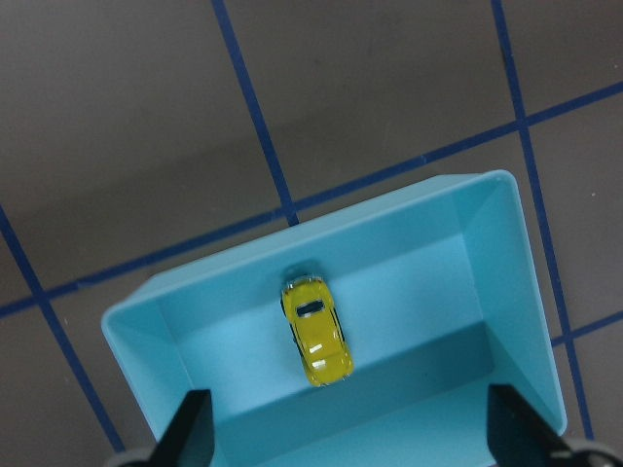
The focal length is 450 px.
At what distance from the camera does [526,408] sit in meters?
0.127

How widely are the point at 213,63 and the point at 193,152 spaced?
79 mm

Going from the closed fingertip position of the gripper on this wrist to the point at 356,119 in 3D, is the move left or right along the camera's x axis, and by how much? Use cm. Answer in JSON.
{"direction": "right", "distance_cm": 2.8}

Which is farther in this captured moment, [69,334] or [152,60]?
[69,334]

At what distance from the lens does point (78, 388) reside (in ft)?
1.437

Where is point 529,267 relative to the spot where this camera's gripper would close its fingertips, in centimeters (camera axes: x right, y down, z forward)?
(15.8, -3.1, 19.7)

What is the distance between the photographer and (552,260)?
469mm

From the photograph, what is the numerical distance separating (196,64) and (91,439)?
0.377 m

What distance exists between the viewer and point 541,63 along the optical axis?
42.6 centimetres

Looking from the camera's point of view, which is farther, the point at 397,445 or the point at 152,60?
the point at 397,445

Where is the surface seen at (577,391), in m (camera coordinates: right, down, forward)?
(0.297, 0.178, 0.506)

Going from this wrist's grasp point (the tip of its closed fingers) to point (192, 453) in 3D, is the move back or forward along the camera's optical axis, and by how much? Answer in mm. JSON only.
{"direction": "back", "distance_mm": 39}

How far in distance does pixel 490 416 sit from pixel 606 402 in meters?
0.484

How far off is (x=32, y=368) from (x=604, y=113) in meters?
0.607

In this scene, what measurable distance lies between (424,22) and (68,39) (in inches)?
12.08

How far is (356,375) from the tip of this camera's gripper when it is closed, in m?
0.321

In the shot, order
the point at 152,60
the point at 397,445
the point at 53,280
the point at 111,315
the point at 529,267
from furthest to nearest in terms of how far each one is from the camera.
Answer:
1. the point at 397,445
2. the point at 53,280
3. the point at 152,60
4. the point at 529,267
5. the point at 111,315

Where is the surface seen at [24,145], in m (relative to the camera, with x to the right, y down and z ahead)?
(-0.249, -0.076, 0.388)

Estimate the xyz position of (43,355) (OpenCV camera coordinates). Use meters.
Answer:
(-0.256, 0.116, 0.428)

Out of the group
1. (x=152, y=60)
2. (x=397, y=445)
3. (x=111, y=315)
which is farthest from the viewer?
(x=397, y=445)

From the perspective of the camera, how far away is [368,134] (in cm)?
42.0

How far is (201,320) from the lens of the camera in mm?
435

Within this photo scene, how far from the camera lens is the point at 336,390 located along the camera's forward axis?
1.533ft

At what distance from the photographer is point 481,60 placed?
41.9 centimetres

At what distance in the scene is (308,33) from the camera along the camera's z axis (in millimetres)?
397

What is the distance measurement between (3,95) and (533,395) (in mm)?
537

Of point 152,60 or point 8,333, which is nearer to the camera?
point 152,60
